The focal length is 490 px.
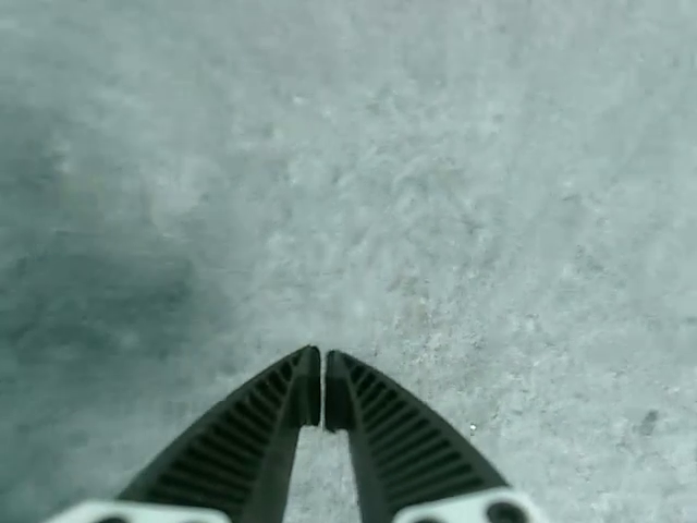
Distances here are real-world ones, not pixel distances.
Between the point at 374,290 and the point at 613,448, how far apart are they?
0.119 meters

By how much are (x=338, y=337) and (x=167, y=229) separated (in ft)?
0.266

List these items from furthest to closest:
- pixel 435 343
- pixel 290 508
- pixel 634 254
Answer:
pixel 634 254, pixel 435 343, pixel 290 508

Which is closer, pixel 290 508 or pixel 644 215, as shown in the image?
pixel 290 508

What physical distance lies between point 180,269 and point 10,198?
72 mm

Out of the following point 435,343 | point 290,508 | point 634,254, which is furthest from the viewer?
point 634,254

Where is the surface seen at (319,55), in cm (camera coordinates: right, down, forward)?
(-1.9, -9.4, 22.4)

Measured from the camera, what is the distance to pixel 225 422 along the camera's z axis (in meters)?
0.096

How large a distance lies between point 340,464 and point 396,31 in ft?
0.636

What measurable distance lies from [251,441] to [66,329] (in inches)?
5.09

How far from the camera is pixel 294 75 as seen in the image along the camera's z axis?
22.0 centimetres

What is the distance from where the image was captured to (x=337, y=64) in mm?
225

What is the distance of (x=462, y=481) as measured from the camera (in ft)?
0.270

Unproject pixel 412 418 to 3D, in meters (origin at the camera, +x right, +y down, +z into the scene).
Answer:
(0.010, 0.031, 0.098)

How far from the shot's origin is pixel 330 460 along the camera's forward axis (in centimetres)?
18.7

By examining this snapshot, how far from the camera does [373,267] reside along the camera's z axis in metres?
0.205

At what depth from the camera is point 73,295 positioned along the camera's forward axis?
0.188m

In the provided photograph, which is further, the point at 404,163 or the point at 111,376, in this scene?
the point at 404,163

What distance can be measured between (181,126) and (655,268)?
0.714 feet

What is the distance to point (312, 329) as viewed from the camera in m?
0.197

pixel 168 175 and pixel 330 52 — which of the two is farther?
pixel 330 52

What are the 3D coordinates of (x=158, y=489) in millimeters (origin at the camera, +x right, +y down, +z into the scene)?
(-33, 37, 79)

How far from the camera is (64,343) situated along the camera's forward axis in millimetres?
184
